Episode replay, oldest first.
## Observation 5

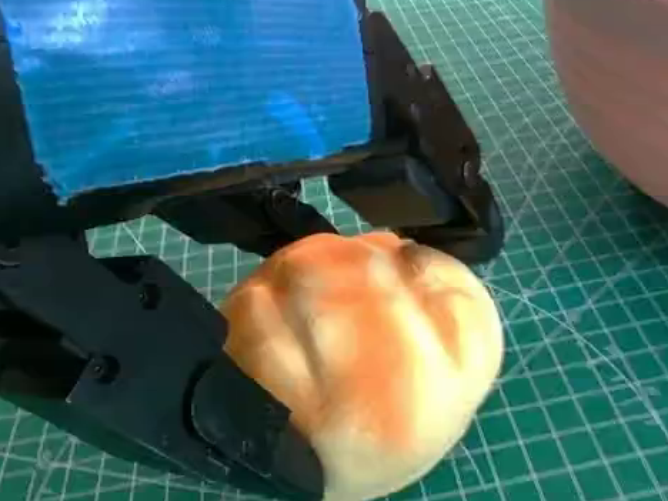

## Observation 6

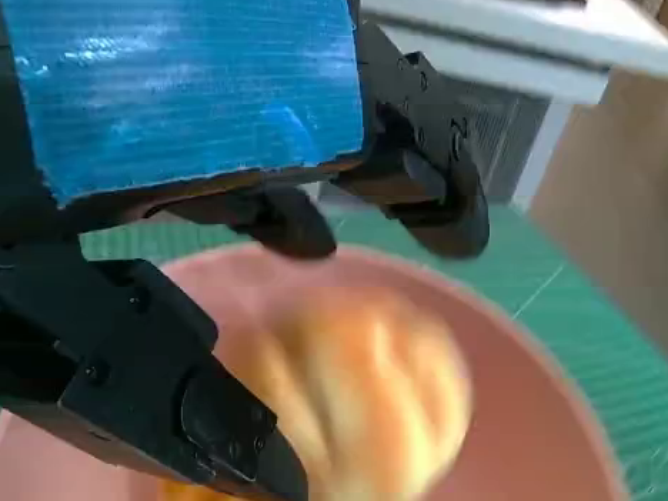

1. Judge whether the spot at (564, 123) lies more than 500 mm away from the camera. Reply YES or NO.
YES
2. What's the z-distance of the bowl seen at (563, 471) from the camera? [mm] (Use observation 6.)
198
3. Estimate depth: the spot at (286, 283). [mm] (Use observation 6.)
258
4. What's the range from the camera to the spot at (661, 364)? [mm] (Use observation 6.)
365
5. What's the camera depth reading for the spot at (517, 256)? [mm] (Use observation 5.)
195
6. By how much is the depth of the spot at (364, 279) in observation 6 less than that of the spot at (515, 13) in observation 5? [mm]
73
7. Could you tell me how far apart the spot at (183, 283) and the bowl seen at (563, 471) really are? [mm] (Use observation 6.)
164
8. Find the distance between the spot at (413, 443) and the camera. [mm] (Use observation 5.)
112
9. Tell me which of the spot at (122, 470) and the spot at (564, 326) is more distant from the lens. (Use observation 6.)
spot at (564, 326)
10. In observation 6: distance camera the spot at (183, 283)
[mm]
236
